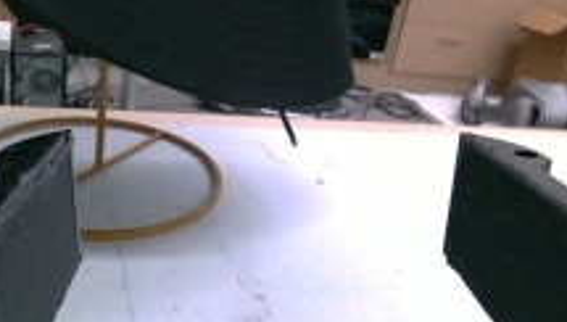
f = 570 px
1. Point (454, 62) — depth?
About 121.6 inches
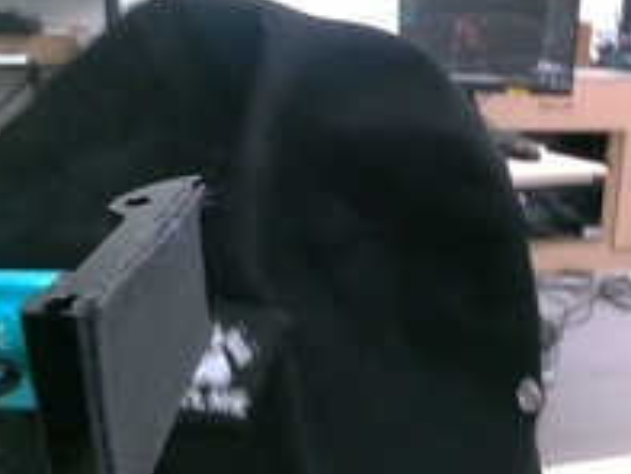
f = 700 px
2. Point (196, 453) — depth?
About 7.0 inches
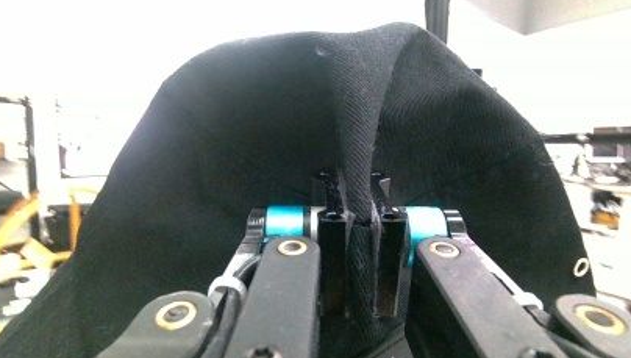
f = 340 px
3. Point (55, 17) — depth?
About 91.5 inches
